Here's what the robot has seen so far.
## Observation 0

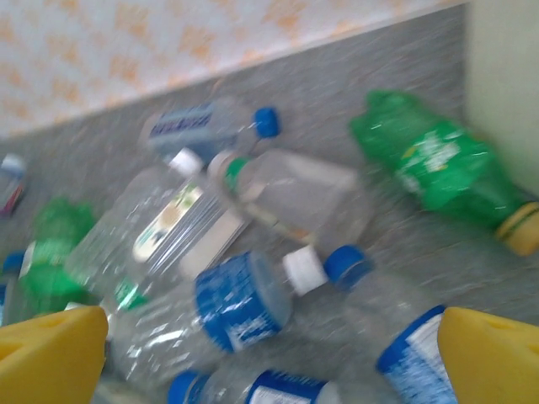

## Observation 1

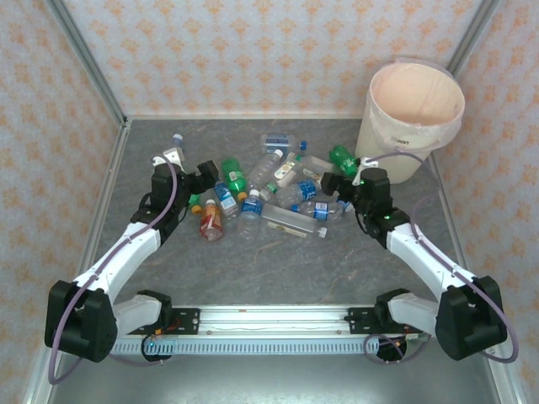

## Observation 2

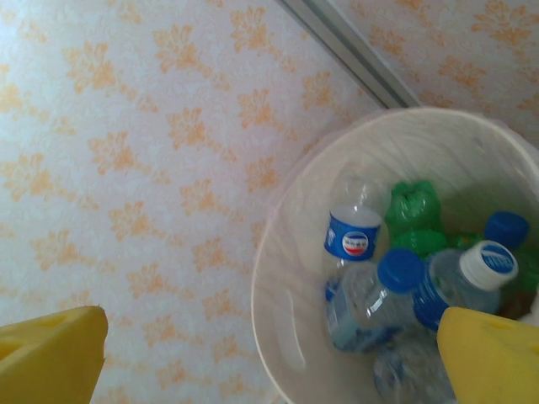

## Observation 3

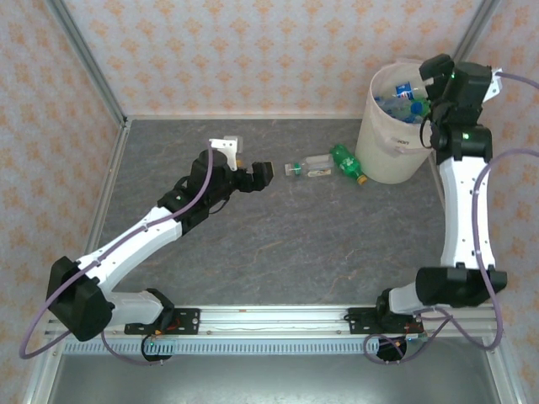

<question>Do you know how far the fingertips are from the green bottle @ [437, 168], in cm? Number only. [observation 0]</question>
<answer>17.7</answer>
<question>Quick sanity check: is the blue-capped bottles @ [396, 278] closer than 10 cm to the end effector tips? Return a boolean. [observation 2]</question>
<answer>False</answer>
